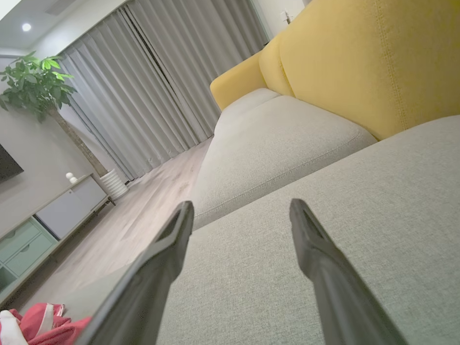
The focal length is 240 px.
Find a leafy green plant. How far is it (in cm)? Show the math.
Position in the image: (32, 81)
Edge pixels: (0, 106), (62, 72)
Span in the image = √((62 - 0)² + (106 - 72)²) = 71 px
True span ≈ 75.0 cm
Distance from the camera = focal length · true span / span in the image = 240 · 75.0 / 71 = 253.5 cm
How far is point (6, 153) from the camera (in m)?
2.271
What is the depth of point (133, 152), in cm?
379.7
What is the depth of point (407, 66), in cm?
45.9
